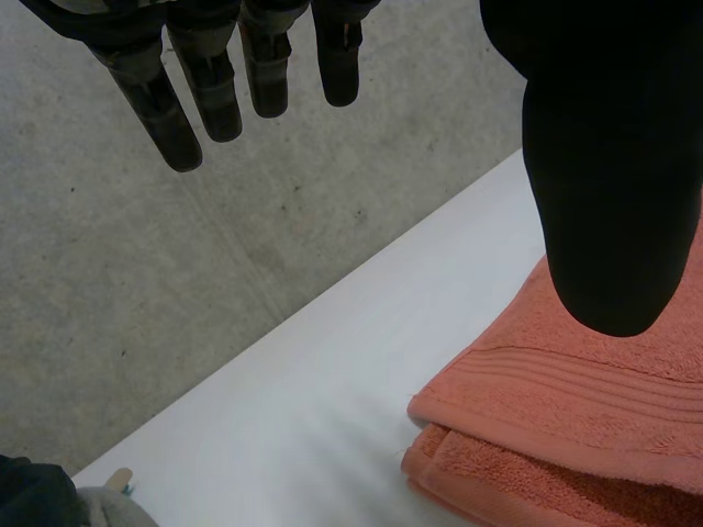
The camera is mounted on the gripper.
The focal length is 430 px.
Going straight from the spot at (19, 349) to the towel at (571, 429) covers 24.6 in.
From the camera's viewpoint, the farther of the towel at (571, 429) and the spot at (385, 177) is the spot at (385, 177).
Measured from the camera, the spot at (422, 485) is 9.8 in away.
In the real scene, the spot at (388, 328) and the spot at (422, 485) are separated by 8.6 in, point to point.
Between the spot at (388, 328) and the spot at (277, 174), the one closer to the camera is the spot at (388, 328).
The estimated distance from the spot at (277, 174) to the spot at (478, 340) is 18.0 in.
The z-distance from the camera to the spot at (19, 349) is 21.3 in.
